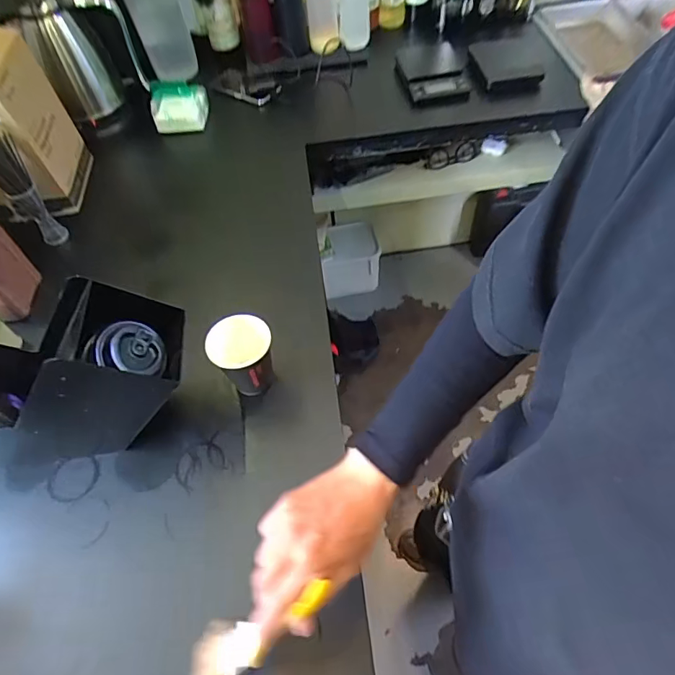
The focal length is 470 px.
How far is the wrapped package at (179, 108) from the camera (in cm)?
94.0
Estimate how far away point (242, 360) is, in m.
0.581
